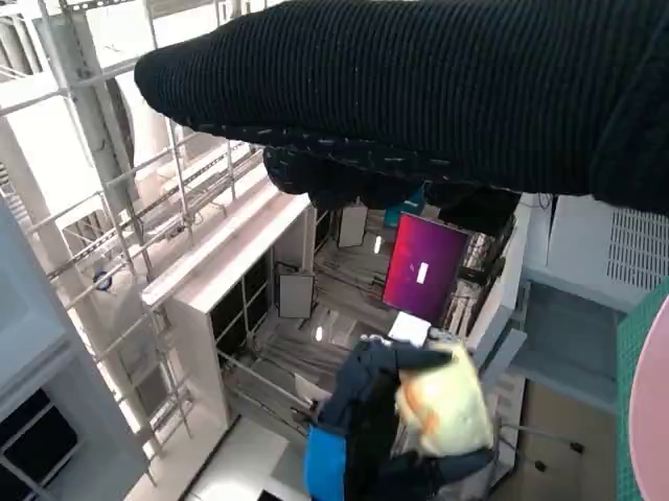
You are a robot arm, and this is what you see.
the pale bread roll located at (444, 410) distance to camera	9.7 inches.
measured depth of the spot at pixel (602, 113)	2.6 inches.
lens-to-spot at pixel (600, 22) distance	2.5 inches.
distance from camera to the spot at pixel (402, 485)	10.8 inches.
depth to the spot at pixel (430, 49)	2.9 inches.
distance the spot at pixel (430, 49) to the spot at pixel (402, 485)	11.0 inches.
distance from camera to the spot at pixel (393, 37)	3.0 inches.
